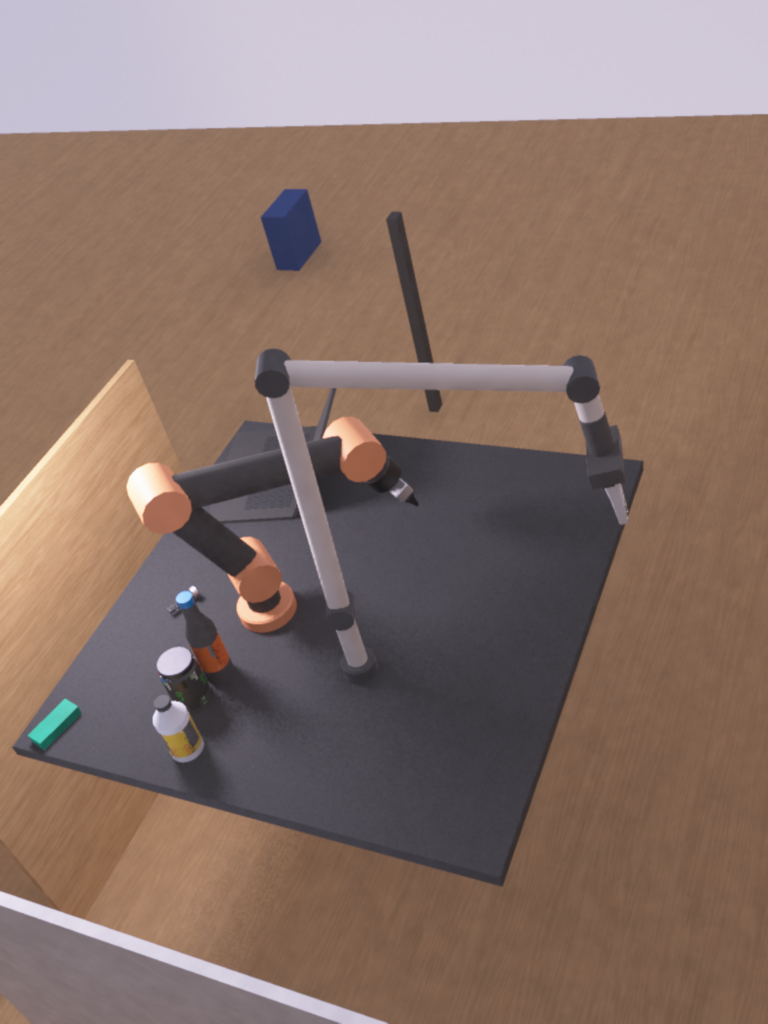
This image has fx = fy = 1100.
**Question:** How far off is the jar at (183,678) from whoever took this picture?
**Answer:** ~2.11 meters.

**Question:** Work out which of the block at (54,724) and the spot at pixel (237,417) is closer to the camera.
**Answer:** The block at (54,724).

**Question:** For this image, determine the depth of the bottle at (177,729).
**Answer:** ~2.02 meters.

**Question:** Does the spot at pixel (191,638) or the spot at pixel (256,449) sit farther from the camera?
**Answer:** The spot at pixel (256,449).

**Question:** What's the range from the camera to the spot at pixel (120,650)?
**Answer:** ~2.33 meters.

